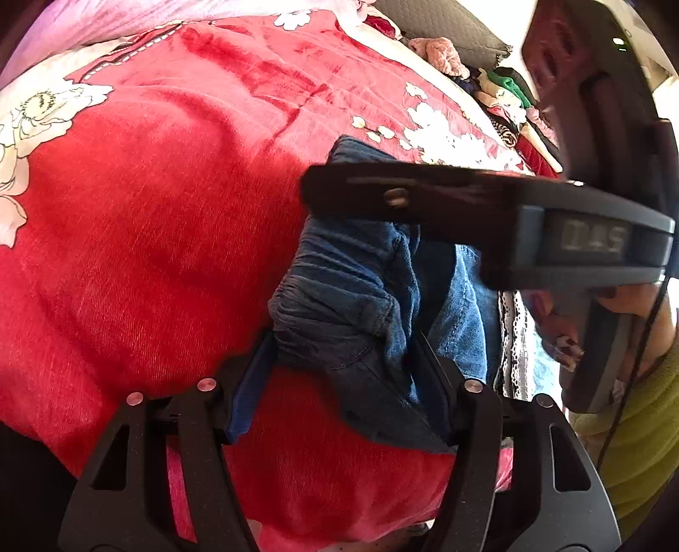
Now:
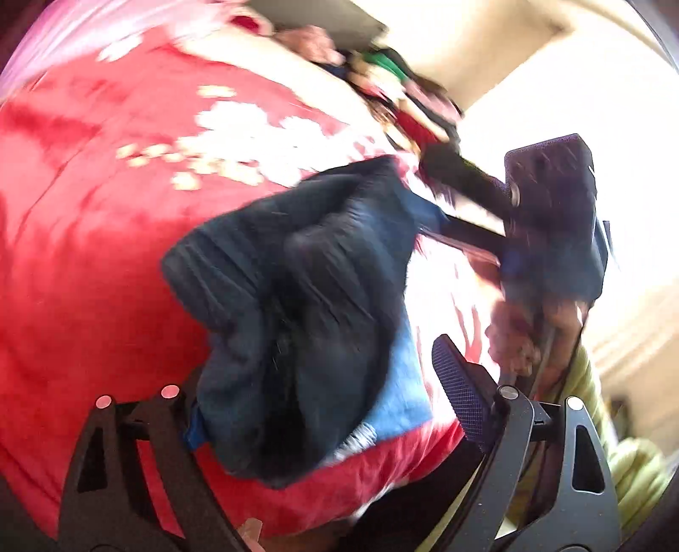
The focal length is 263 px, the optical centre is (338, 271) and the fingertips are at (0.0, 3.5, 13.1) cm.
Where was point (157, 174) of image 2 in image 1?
[395, 155]
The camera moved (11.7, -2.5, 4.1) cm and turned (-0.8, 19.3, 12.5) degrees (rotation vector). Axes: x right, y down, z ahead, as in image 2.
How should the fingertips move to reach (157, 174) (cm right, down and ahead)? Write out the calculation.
Same point in image 1: (395, 155)
Lens distortion: too large to triangulate
Depth ≈ 18.3 cm
Right of the camera ≈ -16.4 cm
Down from the camera ≈ -8.8 cm
From the fingertips = (right, down, depth) − fingertips = (-16.4, -8.8, 18.3) − (0.0, 3.5, 13.1) = (-16.4, -12.3, 5.2) cm
Between the fingers? no
